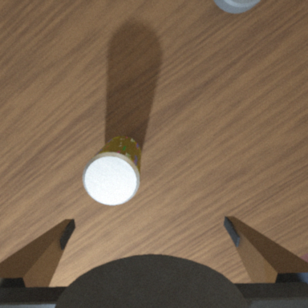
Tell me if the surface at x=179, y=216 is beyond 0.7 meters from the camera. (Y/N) N.
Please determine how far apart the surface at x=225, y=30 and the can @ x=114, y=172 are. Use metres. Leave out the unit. 0.274
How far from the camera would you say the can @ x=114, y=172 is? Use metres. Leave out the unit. 0.198
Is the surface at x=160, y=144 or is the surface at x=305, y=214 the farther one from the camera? surface at x=305, y=214
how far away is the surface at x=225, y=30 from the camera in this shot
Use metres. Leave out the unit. 0.277
